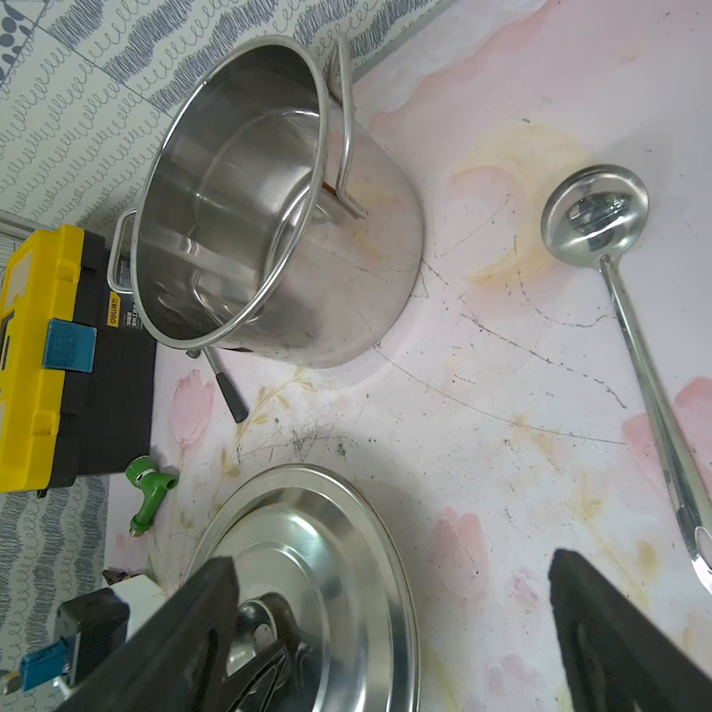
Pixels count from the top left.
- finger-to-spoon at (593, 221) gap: 28.9 cm
